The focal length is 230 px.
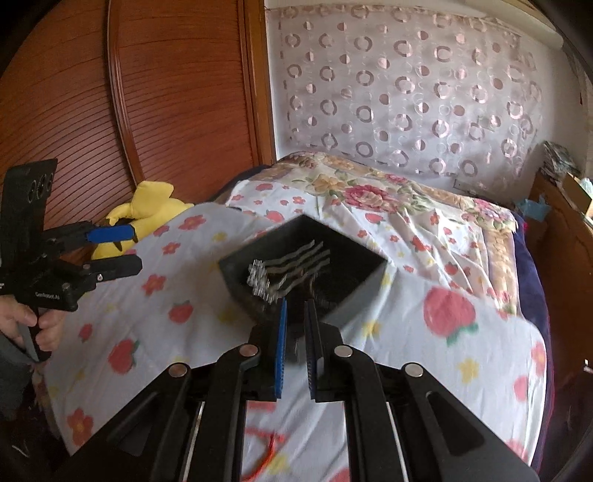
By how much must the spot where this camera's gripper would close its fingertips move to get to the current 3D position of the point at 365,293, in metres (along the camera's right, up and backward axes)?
(0.067, -0.005, -0.082)

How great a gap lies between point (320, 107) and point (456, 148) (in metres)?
1.212

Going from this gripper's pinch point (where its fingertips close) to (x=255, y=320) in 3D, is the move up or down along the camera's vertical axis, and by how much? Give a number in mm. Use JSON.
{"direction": "down", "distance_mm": 35}

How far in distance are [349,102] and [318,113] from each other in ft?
1.027

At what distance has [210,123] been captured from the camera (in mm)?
888

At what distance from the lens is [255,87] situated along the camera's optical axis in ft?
3.290

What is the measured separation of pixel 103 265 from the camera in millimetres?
128

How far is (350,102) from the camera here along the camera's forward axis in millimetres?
1572

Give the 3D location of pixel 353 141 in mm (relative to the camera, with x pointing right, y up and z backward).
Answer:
(509, 956, -1785)

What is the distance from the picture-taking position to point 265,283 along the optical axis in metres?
0.249

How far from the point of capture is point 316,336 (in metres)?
0.087

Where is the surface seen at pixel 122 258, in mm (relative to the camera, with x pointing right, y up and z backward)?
(-137, -7, -142)

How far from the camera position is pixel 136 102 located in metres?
0.541

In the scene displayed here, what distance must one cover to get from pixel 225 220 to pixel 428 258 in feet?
1.976

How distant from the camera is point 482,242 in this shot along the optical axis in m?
0.689

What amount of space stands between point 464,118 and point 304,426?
6.521 ft

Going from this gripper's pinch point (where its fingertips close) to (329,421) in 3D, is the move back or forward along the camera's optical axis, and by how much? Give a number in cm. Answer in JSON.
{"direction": "forward", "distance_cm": 2.3}

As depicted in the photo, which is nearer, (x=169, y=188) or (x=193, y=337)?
(x=193, y=337)

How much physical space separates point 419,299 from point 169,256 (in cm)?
36.5

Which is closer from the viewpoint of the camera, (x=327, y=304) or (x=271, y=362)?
(x=271, y=362)

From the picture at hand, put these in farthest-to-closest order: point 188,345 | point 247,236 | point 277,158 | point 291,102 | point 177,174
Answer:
point 277,158 > point 291,102 > point 177,174 > point 247,236 > point 188,345

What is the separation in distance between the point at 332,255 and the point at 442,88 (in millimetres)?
1814

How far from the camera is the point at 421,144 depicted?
1.489 meters

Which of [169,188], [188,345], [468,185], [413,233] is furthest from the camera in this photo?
[468,185]

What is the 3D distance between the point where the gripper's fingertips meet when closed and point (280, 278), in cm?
12.7

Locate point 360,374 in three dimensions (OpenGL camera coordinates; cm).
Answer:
(2.1, -4.0, -6.4)

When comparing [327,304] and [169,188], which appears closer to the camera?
[327,304]
